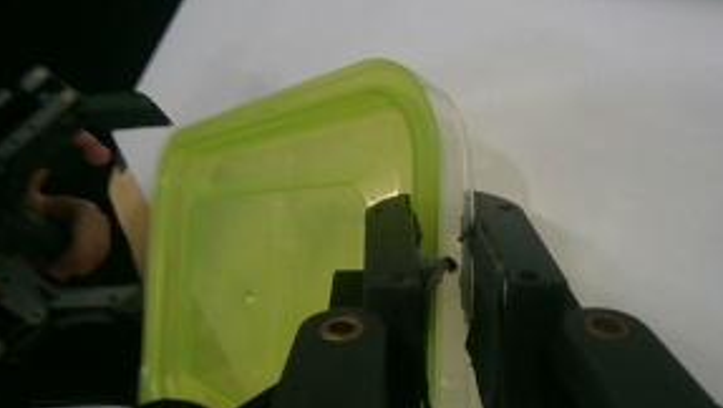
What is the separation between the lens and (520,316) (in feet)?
0.24

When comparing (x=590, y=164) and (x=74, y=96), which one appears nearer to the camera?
(x=590, y=164)

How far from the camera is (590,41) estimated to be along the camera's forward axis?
0.17 m

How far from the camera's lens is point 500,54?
0.655 ft

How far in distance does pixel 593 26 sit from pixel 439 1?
8.1cm

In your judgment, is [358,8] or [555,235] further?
[358,8]

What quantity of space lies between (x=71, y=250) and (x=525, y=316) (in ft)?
1.01

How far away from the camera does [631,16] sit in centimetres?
16.4

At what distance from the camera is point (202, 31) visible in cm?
43.1

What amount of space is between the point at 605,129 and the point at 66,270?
11.38 inches

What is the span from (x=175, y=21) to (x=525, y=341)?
1.612ft

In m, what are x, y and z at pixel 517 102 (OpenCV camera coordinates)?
(0.054, -0.035, 0.186)

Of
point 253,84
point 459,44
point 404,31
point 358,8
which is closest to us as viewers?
point 459,44

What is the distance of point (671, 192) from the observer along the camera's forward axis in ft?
0.46

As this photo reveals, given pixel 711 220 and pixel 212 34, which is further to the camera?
pixel 212 34

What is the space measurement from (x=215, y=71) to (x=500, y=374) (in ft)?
1.16

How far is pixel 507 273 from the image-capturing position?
0.08 m

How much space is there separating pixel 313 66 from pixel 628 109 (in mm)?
178

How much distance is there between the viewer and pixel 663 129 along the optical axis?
0.15m

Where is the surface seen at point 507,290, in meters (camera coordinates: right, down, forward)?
(0.020, 0.012, 0.075)

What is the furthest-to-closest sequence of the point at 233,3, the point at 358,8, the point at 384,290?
the point at 233,3
the point at 358,8
the point at 384,290

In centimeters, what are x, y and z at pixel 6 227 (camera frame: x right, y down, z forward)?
(-17.4, 1.2, 27.7)

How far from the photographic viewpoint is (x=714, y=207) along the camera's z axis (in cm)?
13.0
